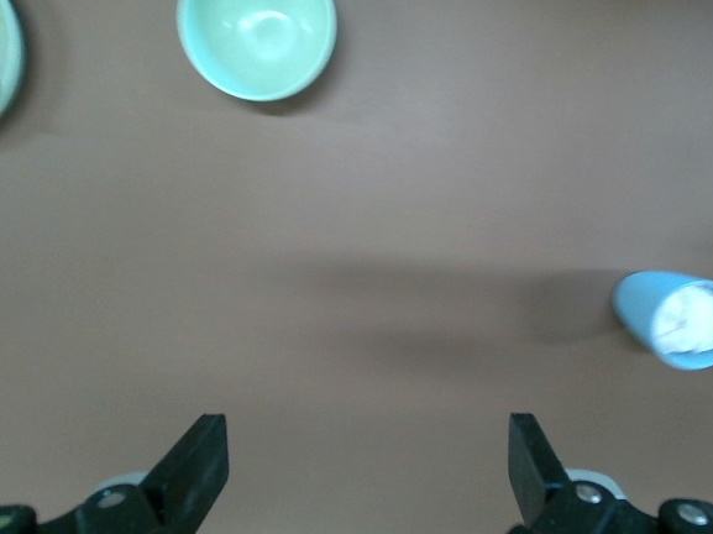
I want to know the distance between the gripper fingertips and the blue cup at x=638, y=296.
about 37.5 cm
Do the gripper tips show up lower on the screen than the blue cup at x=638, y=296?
yes
